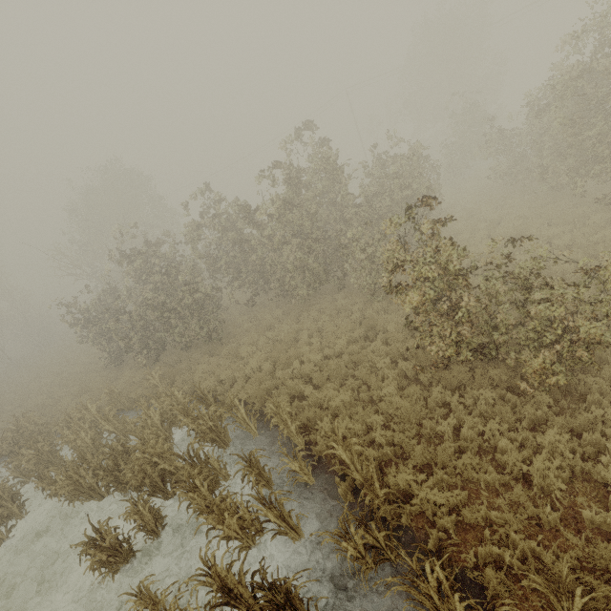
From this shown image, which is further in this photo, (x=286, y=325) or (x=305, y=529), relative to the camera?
(x=286, y=325)

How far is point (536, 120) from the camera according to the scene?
13.9 meters

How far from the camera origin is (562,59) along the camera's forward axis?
12297mm

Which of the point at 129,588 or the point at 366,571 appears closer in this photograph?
the point at 366,571

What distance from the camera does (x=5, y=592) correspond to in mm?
8625

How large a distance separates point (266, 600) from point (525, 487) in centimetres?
469

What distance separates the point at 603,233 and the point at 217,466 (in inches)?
543

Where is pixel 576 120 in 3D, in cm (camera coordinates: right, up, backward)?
(979, 668, -1105)

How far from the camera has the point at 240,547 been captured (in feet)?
20.4

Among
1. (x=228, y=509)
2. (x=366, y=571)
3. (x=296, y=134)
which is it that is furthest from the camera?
(x=296, y=134)

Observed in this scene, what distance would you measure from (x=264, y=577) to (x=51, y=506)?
10849 millimetres

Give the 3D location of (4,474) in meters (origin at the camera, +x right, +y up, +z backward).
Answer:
(-13.69, -7.66, -13.88)

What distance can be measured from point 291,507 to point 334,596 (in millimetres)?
1917

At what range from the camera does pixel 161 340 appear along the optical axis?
16359 mm

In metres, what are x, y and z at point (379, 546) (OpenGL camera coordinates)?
(1.20, -3.91, -4.95)

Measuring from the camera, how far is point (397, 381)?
8.69m

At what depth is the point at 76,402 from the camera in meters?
17.1

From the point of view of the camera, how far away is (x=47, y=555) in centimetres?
910

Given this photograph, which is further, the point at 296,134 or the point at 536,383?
the point at 296,134

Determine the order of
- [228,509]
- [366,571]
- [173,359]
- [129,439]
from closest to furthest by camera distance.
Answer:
[366,571] → [228,509] → [129,439] → [173,359]

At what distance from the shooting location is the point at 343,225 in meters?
14.8
